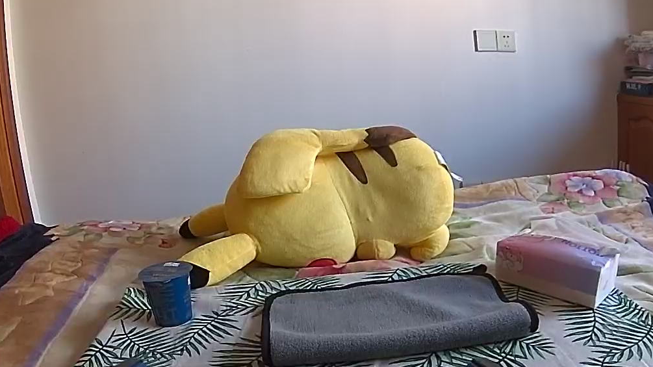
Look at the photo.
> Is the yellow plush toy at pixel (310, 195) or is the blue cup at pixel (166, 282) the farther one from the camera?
The yellow plush toy.
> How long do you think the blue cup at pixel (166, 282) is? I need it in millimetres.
77 mm.
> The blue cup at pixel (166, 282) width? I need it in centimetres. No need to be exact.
5 cm.
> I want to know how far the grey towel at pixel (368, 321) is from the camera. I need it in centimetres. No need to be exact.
52 cm.
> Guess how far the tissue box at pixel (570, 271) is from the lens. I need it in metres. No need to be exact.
0.52 m.
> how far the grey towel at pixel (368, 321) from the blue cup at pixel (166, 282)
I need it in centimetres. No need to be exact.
23 cm.
